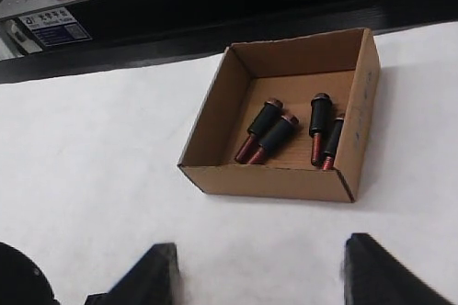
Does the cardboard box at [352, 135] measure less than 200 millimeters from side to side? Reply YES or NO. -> YES
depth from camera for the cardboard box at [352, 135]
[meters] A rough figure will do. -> 0.35
